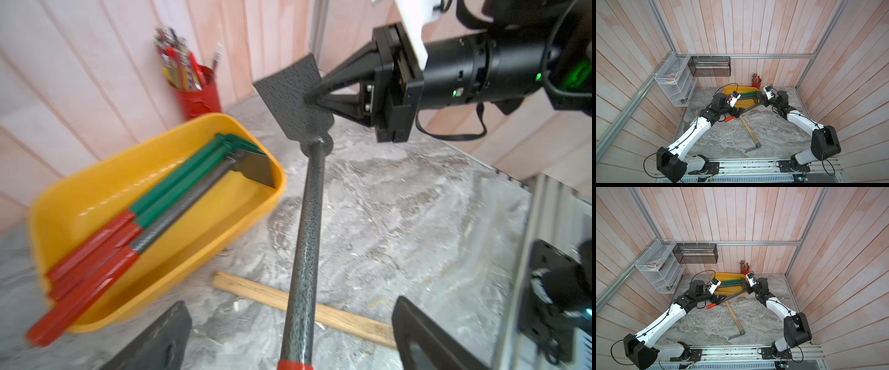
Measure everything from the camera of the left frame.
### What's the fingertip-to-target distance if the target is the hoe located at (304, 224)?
approximately 8.1 cm

